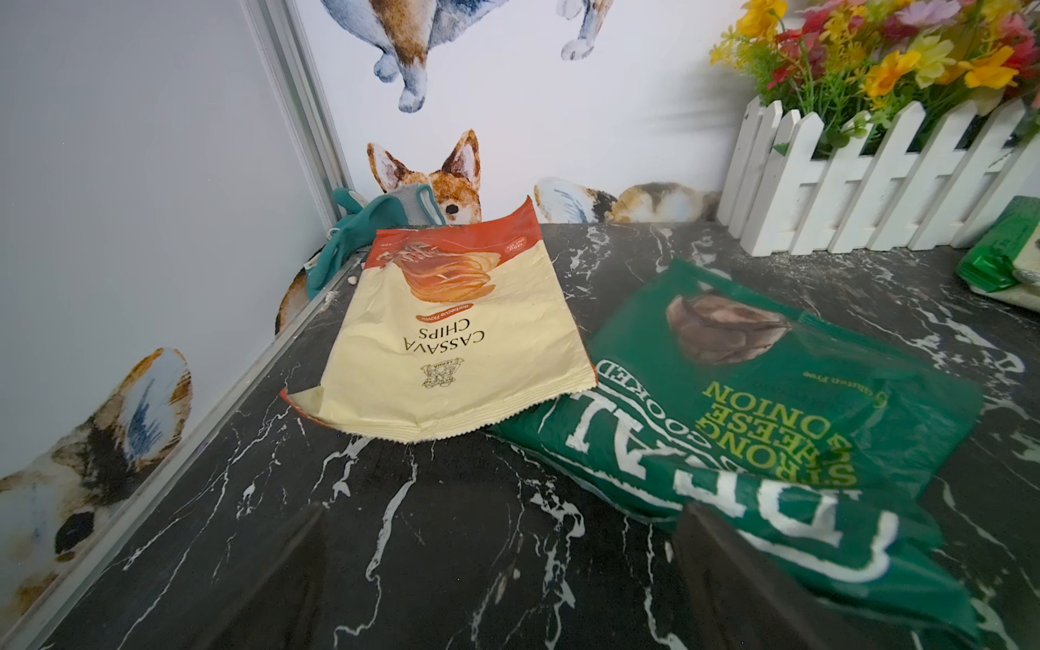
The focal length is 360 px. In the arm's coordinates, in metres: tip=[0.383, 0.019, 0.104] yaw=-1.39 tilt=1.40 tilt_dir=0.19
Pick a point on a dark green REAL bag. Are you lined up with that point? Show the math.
Dark green REAL bag: pixel (749, 409)
Spot straight below the gripper: (524, 643)
Error right in the image ≈ 0.125 m
Error up in the image ≈ 0.082 m
Image right, in the arm's axes = (cos(yaw), sin(yaw)) = (cos(-1.39), sin(-1.39)) = (0.180, -0.984)
Image up, in the arm's axes = (-sin(yaw), cos(yaw)) = (0.984, 0.180)
Move = error right × image right + error up × image up = 0.125 × (0.180, -0.984) + 0.082 × (0.984, 0.180) = (0.103, -0.108) m
Target = tip + move = (0.383, 0.019) + (0.103, -0.108) = (0.486, -0.089) m
Distance to move = √(0.103² + (-0.108)²) = 0.149 m
Lined up (within 0.02 m)? 0.149 ≥ 0.02, so no
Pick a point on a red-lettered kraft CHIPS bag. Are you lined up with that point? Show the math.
Red-lettered kraft CHIPS bag: pixel (456, 346)
Spot straight below the gripper: (524, 643)
Error right in the image ≈ -0.045 m
Error up in the image ≈ 0.165 m
Image right, in the arm's axes = (cos(yaw), sin(yaw)) = (cos(-1.39), sin(-1.39)) = (0.180, -0.984)
Image up, in the arm's axes = (-sin(yaw), cos(yaw)) = (0.984, 0.180)
Move = error right × image right + error up × image up = -0.045 × (0.180, -0.984) + 0.165 × (0.984, 0.180) = (0.154, 0.074) m
Target = tip + move = (0.383, 0.019) + (0.154, 0.074) = (0.537, 0.093) m
Distance to move = √(0.154² + 0.074²) = 0.171 m
Lined up (within 0.02 m)? 0.171 ≥ 0.02, so no
